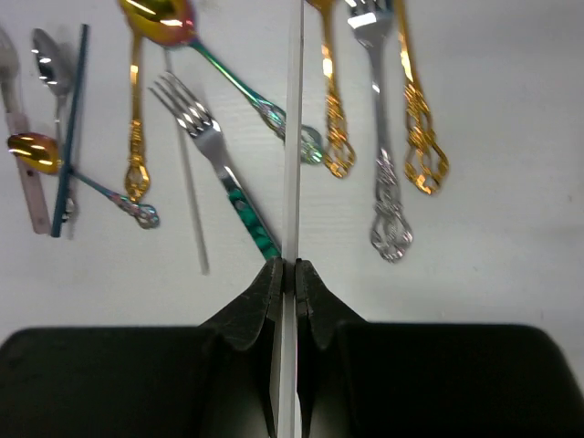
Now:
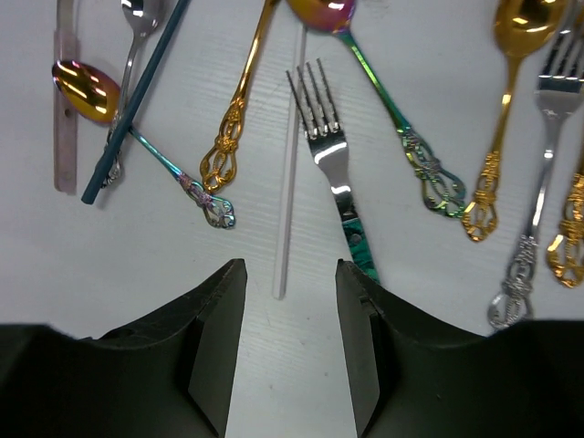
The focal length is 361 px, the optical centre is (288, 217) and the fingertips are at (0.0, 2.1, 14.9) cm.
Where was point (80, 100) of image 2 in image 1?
[29, 159]
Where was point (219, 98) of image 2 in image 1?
[124, 126]
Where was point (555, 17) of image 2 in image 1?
out of view
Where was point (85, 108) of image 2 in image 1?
[36, 164]
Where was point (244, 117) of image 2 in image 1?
[143, 134]
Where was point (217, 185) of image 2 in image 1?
[139, 195]
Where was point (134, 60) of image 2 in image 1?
[61, 117]
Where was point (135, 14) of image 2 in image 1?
[51, 83]
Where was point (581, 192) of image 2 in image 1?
[416, 104]
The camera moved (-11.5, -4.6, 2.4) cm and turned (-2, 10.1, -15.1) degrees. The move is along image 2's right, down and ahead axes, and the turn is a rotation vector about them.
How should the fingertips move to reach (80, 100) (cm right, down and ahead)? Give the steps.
In image 1: (29, 159)
Lens distortion: small
Corrected for the turn = (29, 159) rotated by (2, -10.1, 15.1) degrees = (-53, 50)
Disparity in x = -53 - 80 = -133 px
Pixels from centre = -53 - 288 = -341 px
Depth = (focal length * move right - pixels from centre * move ahead) / disparity = (361 * (-11.5) - (-341) * 2.4) / (-133) = (-4151.5 - (-818.4)) / (-133) = -3333.1 / (-133) = 25.1 cm
Right of the camera ~ -14.7 cm
Down from the camera ~ -8.2 cm
From the fingertips = (right, down, depth) - fingertips = (-14.7, -8.2, 25.1) - (0.0, 2.1, 14.9) = (-14.7, -10.3, 10.2) cm
Would closing now pinch that exact spot? no
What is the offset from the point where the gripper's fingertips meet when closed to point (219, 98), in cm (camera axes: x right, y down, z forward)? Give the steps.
In image 1: (124, 126)
Lens distortion: small
Corrected for the turn = (124, 126) rotated by (2, -10.1, 15.1) degrees = (74, 50)
Disparity in x = 74 - 219 = -145 px
Pixels from centre = 74 - 288 = -214 px
Depth = (focal length * move right - pixels from centre * move ahead) / disparity = (361 * (-11.5) - (-214) * 2.4) / (-145) = (-4151.5 - (-513.6)) / (-145) = -3637.9 / (-145) = 25.1 cm
Right of the camera ~ -4.9 cm
Down from the camera ~ -8.4 cm
From the fingertips = (right, down, depth) - fingertips = (-4.9, -8.4, 25.1) - (0.0, 2.1, 14.9) = (-4.9, -10.5, 10.2) cm
Would closing now pinch that exact spot? no
